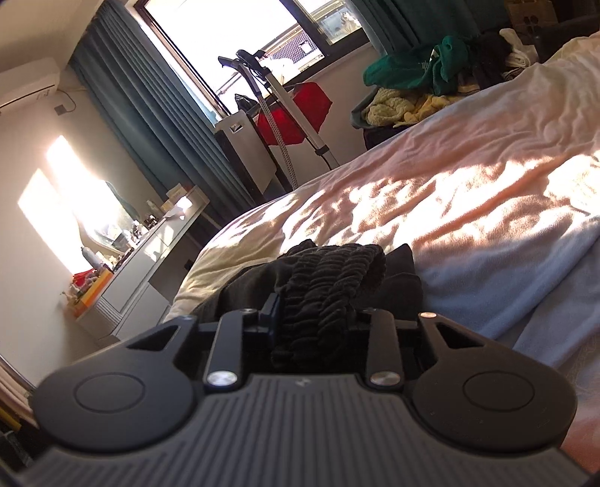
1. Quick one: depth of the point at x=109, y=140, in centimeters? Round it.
174 centimeters
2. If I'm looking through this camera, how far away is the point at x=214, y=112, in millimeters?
1720 millimeters
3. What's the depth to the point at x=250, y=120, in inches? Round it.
50 inches
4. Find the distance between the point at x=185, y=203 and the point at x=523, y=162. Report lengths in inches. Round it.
71 inches
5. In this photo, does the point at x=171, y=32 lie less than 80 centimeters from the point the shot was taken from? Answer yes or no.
no
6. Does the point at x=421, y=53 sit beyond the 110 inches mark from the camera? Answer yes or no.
no
